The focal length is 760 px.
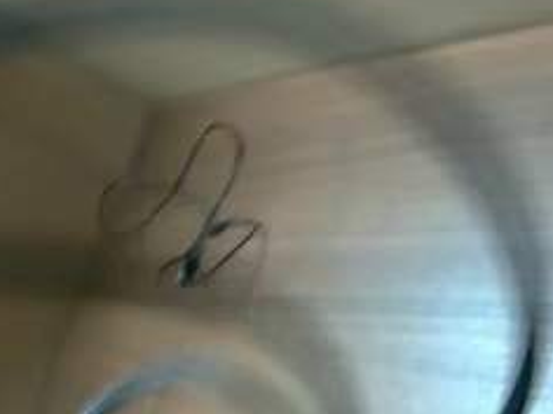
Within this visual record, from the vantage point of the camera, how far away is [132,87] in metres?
1.006

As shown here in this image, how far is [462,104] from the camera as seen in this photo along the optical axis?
613 mm

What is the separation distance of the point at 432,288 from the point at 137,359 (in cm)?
39.0

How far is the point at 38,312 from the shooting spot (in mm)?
955

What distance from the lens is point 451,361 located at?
520 mm

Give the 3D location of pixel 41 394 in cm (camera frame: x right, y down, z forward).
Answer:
(-29.2, 23.4, 95.4)

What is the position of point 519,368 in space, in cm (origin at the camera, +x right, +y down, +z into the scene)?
(15.7, 10.5, 47.8)

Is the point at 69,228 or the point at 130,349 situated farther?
the point at 69,228

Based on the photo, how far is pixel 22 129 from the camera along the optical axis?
939mm

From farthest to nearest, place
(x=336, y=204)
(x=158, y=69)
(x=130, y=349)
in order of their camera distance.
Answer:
(x=158, y=69)
(x=130, y=349)
(x=336, y=204)

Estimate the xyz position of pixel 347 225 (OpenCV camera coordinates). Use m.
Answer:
(0.063, 0.017, 0.656)

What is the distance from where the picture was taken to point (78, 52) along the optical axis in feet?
3.117

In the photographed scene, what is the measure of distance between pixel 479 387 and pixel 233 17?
429 mm

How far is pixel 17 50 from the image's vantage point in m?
0.932

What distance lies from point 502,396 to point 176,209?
1.640ft

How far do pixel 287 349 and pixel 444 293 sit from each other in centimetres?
16.3

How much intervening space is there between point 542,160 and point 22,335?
26.60 inches

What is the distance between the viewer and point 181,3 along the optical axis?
751mm

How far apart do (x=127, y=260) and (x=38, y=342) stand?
0.158m

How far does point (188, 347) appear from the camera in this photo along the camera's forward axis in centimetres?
76.3

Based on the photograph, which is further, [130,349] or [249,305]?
[130,349]

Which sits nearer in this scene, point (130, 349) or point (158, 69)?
point (130, 349)

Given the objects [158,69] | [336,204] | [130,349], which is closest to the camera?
[336,204]
